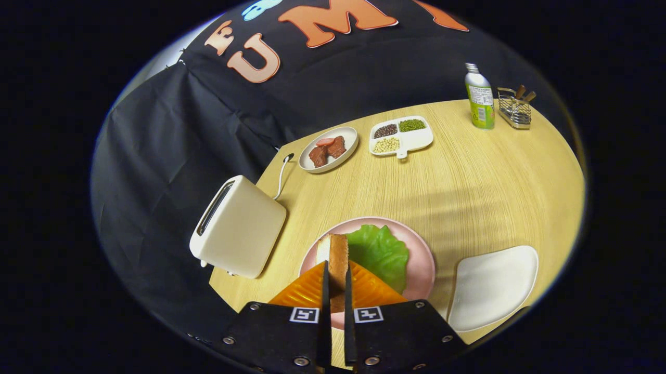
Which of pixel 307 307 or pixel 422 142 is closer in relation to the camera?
pixel 307 307

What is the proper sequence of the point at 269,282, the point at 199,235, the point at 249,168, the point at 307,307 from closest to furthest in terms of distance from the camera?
the point at 307,307
the point at 199,235
the point at 269,282
the point at 249,168

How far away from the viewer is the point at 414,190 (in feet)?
0.94

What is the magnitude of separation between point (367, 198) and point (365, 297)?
255 mm

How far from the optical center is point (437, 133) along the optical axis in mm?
340

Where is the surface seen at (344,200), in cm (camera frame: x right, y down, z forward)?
(1.3, 1.7, 35.5)

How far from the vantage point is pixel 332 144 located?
49.6cm

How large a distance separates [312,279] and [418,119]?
47.0cm

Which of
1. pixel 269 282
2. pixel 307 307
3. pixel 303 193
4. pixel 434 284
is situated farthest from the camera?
pixel 303 193

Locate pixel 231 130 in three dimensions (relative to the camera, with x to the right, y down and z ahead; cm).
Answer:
(-66.8, -45.6, 84.0)

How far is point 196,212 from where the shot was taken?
684mm

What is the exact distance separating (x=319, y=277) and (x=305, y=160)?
1.537 ft

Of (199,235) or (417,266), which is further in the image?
(199,235)

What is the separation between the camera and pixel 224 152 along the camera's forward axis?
86.4 centimetres

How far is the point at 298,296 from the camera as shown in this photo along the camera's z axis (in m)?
0.08

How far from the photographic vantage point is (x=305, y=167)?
0.51 metres

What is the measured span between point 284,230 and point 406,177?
11.93 inches

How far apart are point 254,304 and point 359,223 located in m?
0.22

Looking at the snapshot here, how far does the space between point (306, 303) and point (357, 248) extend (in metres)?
0.17

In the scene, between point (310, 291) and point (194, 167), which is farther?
point (194, 167)

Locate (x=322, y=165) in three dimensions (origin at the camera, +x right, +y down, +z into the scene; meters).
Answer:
(-0.044, -0.086, 0.450)

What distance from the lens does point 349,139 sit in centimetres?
48.8

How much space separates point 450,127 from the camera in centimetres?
32.8
